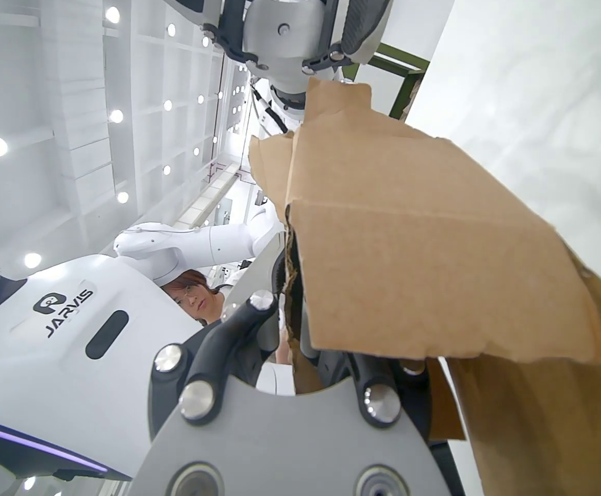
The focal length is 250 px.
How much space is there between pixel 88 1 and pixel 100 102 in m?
1.34

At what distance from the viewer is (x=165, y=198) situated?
534.2cm

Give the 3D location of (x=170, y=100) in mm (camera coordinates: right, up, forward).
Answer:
(-2577, 2895, 4495)

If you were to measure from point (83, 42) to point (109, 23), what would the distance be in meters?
0.52

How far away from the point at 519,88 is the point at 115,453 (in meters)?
0.66

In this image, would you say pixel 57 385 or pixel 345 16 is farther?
pixel 57 385

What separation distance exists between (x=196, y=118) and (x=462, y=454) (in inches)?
258.35

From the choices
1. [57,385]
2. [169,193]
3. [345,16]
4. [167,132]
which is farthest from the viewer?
[169,193]

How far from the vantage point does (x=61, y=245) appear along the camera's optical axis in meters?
3.67

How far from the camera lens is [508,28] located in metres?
0.28

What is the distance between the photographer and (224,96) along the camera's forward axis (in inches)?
225.80

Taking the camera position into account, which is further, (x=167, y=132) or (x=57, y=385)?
(x=167, y=132)

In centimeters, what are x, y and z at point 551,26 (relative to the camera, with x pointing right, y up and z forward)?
(28.6, 25.0, 21.4)

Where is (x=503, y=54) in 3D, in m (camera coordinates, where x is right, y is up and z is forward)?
(0.280, 0.264, 0.283)

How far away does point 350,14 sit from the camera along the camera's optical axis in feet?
0.36

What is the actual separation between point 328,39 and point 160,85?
5.59 meters

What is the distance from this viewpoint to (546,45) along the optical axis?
22.2 cm

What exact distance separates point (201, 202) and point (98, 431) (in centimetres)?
634.1

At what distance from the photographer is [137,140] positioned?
4172 millimetres

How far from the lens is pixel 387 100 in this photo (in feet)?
2.80

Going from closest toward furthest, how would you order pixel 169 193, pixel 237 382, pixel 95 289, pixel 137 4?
pixel 237 382 < pixel 95 289 < pixel 137 4 < pixel 169 193

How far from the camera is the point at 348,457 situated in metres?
0.05

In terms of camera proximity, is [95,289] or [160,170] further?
[160,170]
